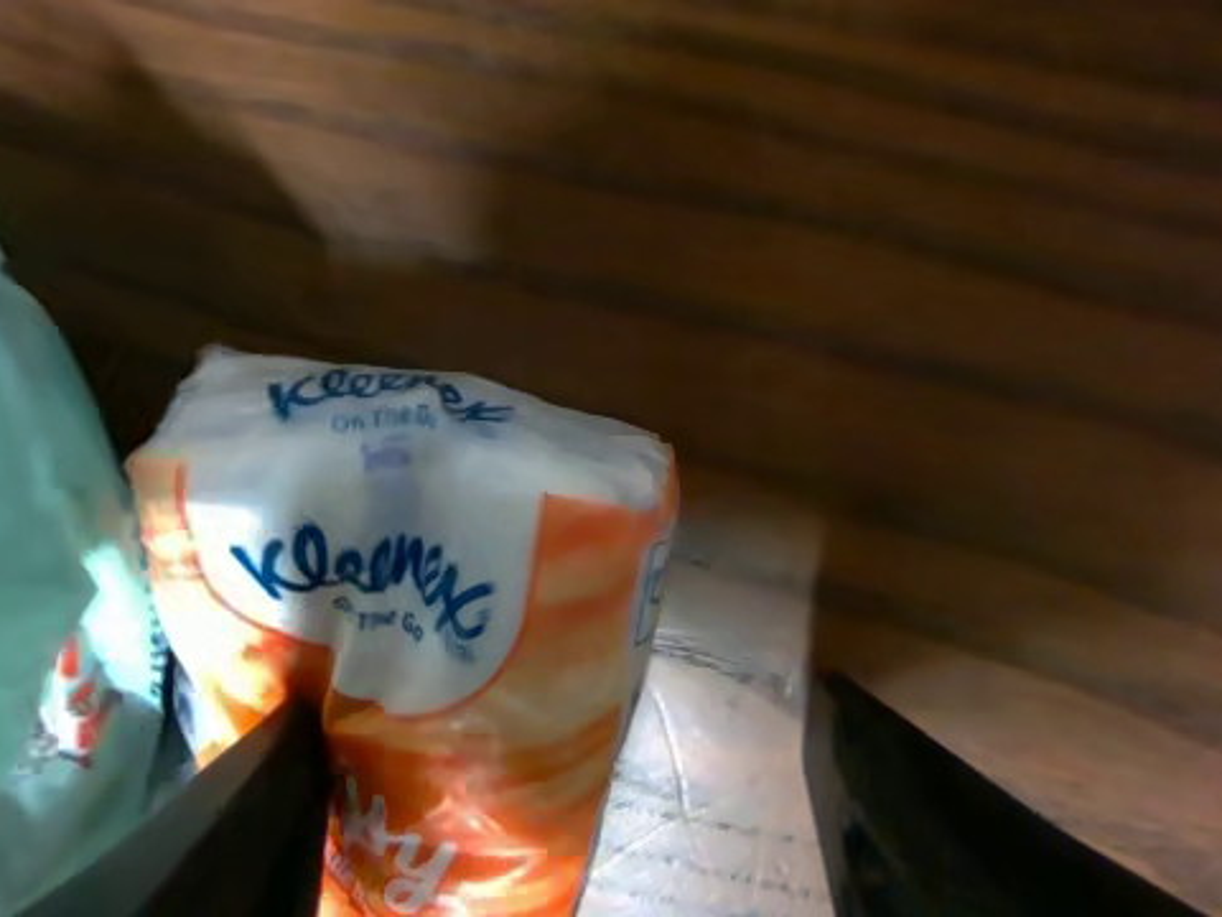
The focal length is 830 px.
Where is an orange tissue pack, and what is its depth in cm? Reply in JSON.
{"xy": [421, 612], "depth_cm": 7.9}
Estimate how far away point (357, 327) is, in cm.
9.7
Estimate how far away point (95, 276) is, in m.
0.101
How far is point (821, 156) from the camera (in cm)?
8.4
